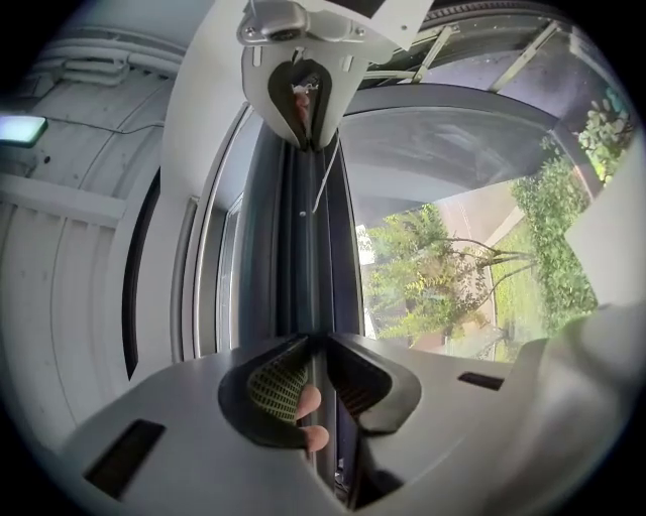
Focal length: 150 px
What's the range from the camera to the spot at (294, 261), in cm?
12.2

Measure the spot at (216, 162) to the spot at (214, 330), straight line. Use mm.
707

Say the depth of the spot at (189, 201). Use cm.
60.0

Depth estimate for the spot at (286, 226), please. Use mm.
128

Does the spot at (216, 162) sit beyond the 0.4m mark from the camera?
nope

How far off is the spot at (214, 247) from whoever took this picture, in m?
0.669

